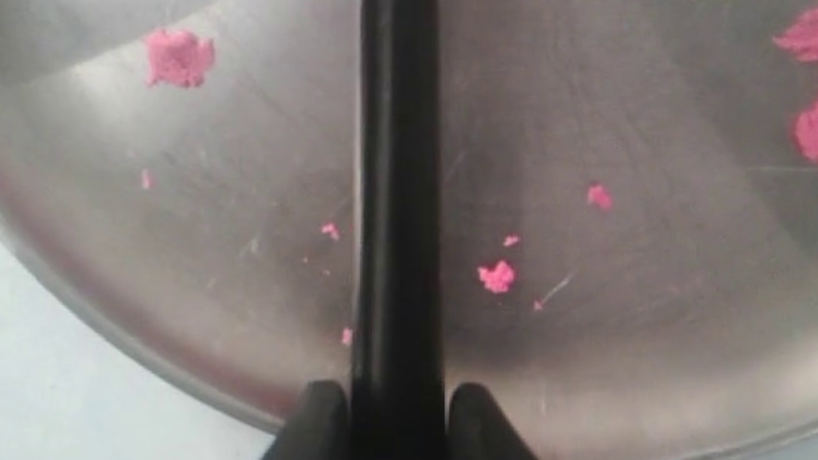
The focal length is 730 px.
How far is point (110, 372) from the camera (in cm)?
16.3
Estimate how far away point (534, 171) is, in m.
0.139
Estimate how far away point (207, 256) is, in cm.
14.4
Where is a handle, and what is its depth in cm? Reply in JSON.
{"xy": [399, 256], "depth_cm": 12.6}
